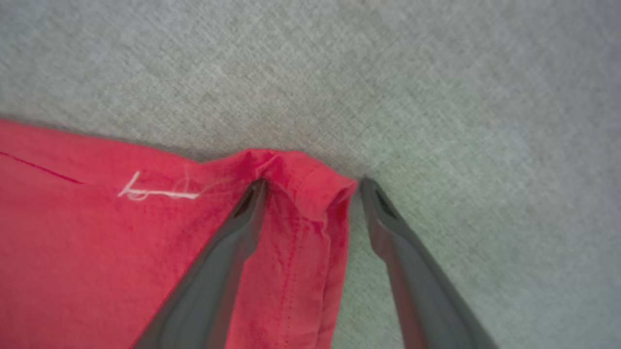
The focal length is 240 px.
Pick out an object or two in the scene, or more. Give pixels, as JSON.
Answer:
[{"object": "loose white thread", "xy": [155, 192]}]

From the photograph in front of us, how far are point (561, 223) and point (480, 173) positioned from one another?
0.180ft

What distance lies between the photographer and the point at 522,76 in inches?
3.37

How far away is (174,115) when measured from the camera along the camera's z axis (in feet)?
0.266

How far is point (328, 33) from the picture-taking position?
7.7 centimetres

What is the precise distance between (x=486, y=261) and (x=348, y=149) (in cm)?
8.5

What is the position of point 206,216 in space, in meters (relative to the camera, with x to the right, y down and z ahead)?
(-0.040, 0.018, 0.094)

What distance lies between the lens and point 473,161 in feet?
0.303

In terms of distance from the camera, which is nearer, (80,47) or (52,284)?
(80,47)

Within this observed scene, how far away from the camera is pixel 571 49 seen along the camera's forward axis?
0.085 m

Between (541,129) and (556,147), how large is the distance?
1.2 centimetres

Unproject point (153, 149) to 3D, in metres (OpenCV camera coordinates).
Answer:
(-0.055, -0.008, 0.084)

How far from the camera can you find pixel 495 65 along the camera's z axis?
3.30 inches

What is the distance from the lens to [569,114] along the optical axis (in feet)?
0.299

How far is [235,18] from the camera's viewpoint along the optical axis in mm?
75

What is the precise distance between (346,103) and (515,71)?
0.213 ft

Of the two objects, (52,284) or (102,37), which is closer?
(102,37)
